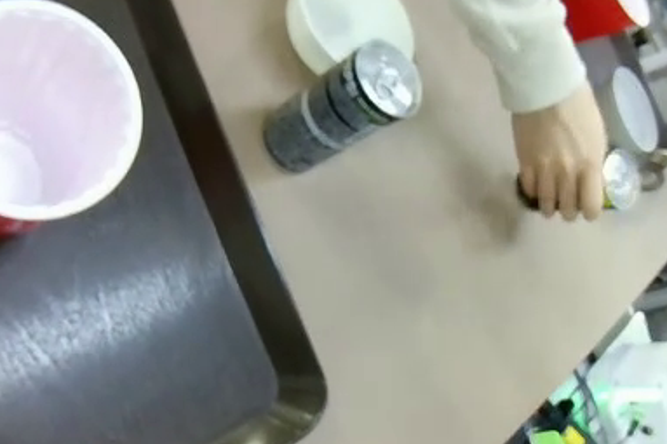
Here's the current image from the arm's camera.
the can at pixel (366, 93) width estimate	4.7 centimeters
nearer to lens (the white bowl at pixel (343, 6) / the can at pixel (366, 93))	the can
